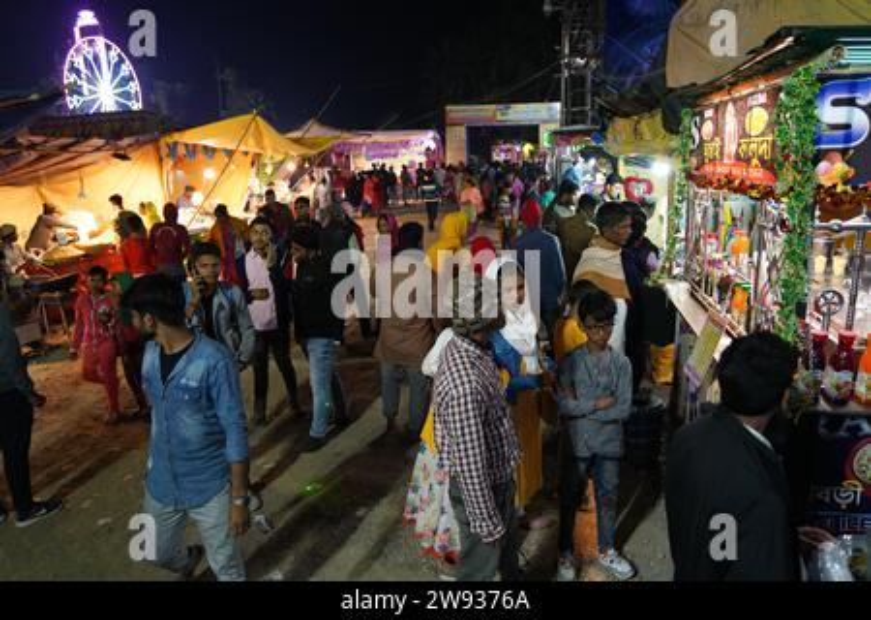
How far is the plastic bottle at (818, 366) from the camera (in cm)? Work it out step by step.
Edge pixels: (821, 330), (814, 394)
Physical size ~ 38.5 cm
Size in pixels = sqrt((821 - 814)**2 + (394 - 330)**2) = 64 px
Focal length ~ 640 px
Distance from the camera = focal length * physical size / size in pixels = 640 * 38.5 / 64 = 385.0 cm
